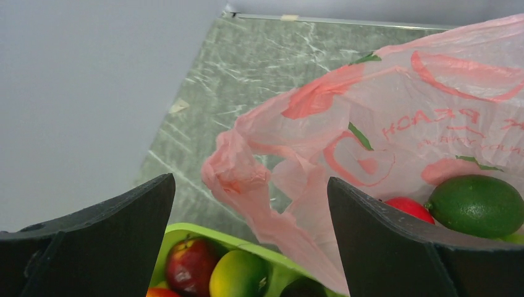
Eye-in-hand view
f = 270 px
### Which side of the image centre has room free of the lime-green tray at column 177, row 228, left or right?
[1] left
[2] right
2

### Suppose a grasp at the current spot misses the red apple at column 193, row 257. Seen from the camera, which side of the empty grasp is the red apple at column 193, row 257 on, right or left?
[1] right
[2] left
2

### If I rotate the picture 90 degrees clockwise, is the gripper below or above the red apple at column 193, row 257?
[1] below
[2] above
1

